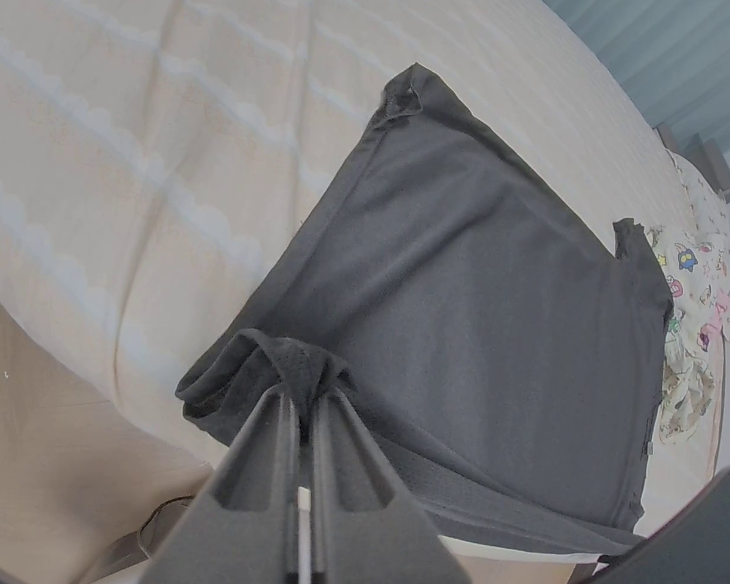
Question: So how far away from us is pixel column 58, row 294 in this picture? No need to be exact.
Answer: The depth of pixel column 58, row 294 is 0.11 m.

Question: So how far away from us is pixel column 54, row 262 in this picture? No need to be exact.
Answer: The depth of pixel column 54, row 262 is 0.11 m.

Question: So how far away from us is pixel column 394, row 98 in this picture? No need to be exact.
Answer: The depth of pixel column 394, row 98 is 0.23 m.

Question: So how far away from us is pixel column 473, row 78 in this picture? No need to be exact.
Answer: The depth of pixel column 473, row 78 is 0.31 m.

